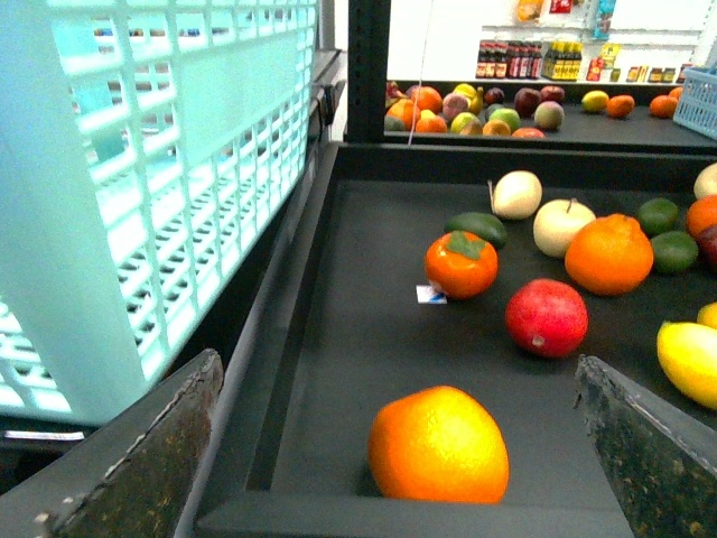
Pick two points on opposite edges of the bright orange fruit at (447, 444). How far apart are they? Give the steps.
Real span ≈ 10.0 cm
Endpoints: (369, 440), (505, 447)
Span in pixels = √((505 − 369)² + (447 − 440)²) = 136 px
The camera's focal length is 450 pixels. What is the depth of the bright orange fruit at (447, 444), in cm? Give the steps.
Depth = focal length × real span ÷ span in pixels = 450 × 10.0 ÷ 136 = 33.1 cm
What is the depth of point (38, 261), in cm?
15.0
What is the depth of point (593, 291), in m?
0.601
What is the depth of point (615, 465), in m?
0.087
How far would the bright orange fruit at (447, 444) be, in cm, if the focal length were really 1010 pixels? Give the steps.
Depth = focal length × real span ÷ span in pixels = 1010 × 10.0 ÷ 136 = 74.3 cm
